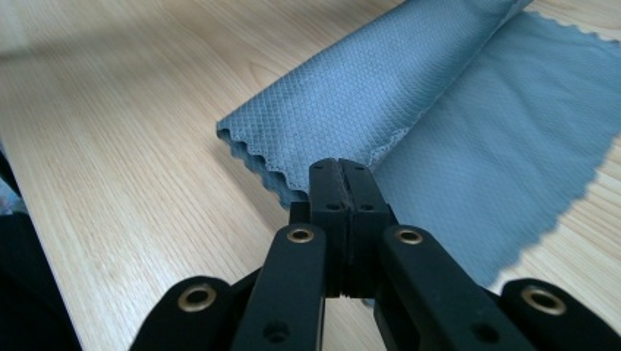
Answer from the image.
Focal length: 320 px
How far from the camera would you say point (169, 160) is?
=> 16.3 cm.
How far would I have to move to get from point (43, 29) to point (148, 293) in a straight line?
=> 22.2 cm.
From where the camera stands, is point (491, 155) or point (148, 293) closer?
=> Point (148, 293).
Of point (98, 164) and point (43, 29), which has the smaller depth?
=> Point (98, 164).
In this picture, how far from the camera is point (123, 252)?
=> 13.7 cm.
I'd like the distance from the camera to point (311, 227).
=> 7.5 cm.
